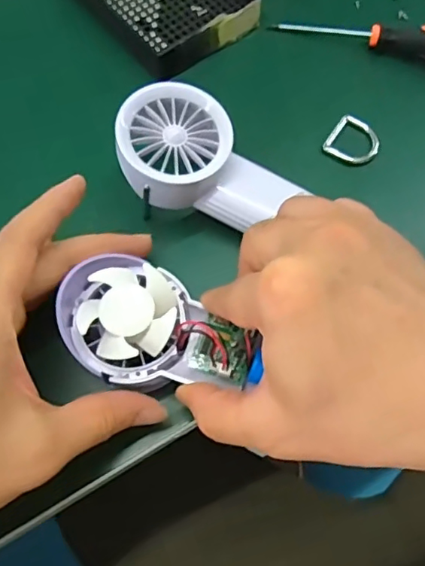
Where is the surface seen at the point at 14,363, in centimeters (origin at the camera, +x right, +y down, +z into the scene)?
(-8.2, 3.4, 22.6)

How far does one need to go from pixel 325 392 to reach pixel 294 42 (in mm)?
291

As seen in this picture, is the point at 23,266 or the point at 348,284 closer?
the point at 348,284

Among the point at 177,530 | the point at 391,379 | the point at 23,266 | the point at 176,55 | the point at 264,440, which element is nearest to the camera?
the point at 391,379

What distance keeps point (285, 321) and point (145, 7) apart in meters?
0.286

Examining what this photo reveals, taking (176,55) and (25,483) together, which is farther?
(176,55)

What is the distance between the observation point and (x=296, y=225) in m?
0.223

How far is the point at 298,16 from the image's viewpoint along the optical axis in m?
0.392

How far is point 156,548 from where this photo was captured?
0.394 m

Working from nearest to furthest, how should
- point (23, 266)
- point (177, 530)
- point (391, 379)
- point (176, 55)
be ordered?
1. point (391, 379)
2. point (23, 266)
3. point (176, 55)
4. point (177, 530)

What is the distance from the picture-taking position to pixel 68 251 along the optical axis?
0.882ft

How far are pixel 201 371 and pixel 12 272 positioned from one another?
100 mm

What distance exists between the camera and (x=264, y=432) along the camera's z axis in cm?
21.3

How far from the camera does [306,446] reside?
0.660 feet

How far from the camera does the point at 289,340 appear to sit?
7.43 inches

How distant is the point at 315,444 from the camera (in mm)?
198

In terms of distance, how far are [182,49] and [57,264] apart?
0.182m

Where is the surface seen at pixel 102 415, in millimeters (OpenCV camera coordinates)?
(-50, 61, 248)

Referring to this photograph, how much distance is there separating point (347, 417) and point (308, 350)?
0.088 ft

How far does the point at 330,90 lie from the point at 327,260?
0.786 feet

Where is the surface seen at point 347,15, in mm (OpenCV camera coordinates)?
(98, -193, 391)

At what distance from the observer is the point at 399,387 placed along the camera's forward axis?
7.14 inches
